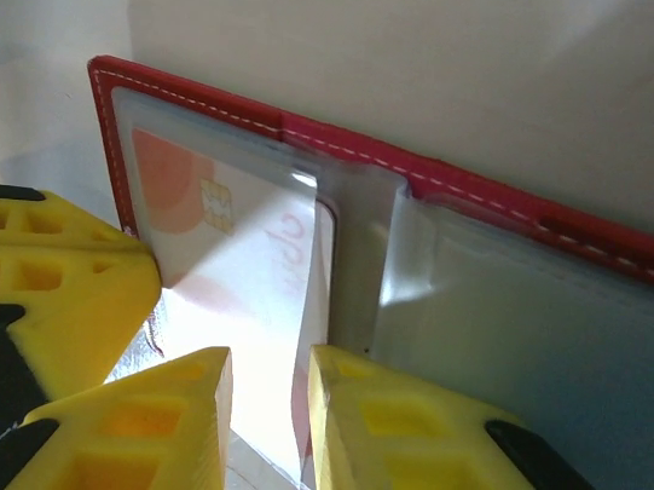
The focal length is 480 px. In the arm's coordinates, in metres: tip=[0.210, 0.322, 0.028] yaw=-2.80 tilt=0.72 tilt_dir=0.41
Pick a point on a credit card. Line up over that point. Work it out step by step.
Credit card: at (231, 260)
Spot straight below the gripper: (297, 346)
Error right in the image ≈ -0.017 m
Error up in the image ≈ 0.014 m
Image right, in the arm's axes = (cos(yaw), sin(yaw)) = (cos(-2.80), sin(-2.80)) = (-0.942, -0.335)
Image up, in the arm's axes = (-sin(yaw), cos(yaw)) = (0.335, -0.942)
Move = error right × image right + error up × image up = -0.017 × (-0.942, -0.335) + 0.014 × (0.335, -0.942) = (0.021, -0.007) m
Goal = tip + move = (0.210, 0.322) + (0.021, -0.007) = (0.231, 0.315) m
Length of the move = √(0.021² + (-0.007)²) = 0.022 m
Lined up before the move (within 0.02 m)? 0.022 ≥ 0.02, so no
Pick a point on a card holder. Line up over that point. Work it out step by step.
Card holder: at (364, 156)
Spot straight below the gripper: (297, 346)
Error right in the image ≈ 0.008 m
Error up in the image ≈ 0.044 m
Image right, in the arm's axes = (cos(yaw), sin(yaw)) = (cos(-2.80), sin(-2.80)) = (-0.942, -0.335)
Image up, in the arm's axes = (-sin(yaw), cos(yaw)) = (0.335, -0.942)
Move = error right × image right + error up × image up = 0.008 × (-0.942, -0.335) + 0.044 × (0.335, -0.942) = (0.007, -0.044) m
Goal = tip + move = (0.210, 0.322) + (0.007, -0.044) = (0.217, 0.278) m
Length of the move = √(0.007² + (-0.044)²) = 0.045 m
Lined up before the move (within 0.02 m)? 0.045 ≥ 0.02, so no
